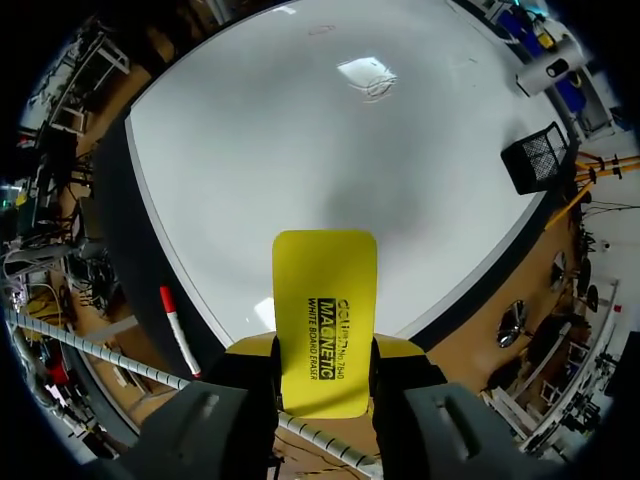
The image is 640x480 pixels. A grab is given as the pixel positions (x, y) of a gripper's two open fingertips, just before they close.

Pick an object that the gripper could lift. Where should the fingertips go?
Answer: [[168, 327], [198, 348]]

